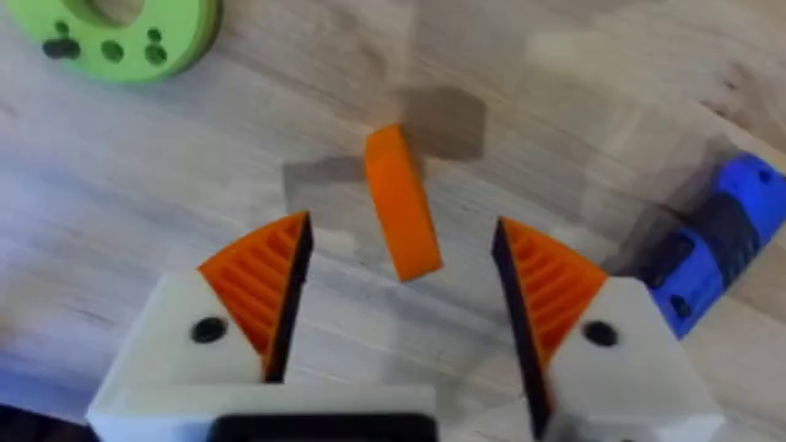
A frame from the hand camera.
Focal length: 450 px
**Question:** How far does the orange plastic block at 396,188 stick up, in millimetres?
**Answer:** 88 millimetres.

